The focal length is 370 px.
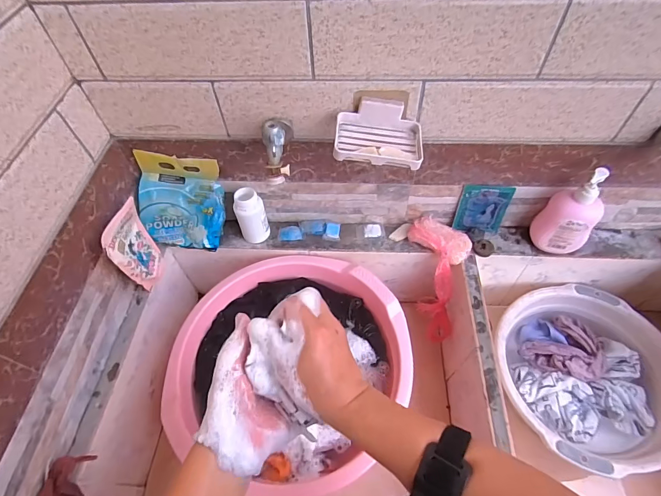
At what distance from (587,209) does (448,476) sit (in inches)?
21.29

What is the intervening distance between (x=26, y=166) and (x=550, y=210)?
2.664 feet

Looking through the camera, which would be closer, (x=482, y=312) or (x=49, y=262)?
(x=49, y=262)

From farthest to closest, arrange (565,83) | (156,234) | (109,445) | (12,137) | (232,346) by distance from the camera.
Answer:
(156,234) > (109,445) > (565,83) > (12,137) > (232,346)

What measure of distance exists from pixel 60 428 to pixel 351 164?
0.601 metres

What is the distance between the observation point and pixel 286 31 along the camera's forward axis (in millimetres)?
471

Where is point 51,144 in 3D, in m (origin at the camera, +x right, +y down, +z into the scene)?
(-0.383, -0.142, 0.509)

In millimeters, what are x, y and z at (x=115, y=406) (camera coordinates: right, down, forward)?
(-355, 261, 612)

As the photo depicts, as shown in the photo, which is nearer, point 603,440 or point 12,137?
point 12,137

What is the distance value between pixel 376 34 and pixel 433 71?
0.311ft

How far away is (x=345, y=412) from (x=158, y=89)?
1.707ft

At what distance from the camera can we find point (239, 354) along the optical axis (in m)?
0.369

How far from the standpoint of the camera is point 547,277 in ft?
2.511

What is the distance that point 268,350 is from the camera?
360 mm

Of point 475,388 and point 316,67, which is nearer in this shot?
point 316,67

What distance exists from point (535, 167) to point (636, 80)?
6.68 inches

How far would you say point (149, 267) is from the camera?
0.690 m

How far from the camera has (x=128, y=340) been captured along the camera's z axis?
652mm

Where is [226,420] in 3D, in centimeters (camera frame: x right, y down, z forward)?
(-9.5, 15.6, 33.6)

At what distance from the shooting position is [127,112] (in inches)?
23.19

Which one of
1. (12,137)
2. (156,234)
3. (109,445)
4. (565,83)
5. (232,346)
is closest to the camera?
(232,346)

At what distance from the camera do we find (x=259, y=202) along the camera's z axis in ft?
2.287

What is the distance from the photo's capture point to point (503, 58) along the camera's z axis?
0.483 metres
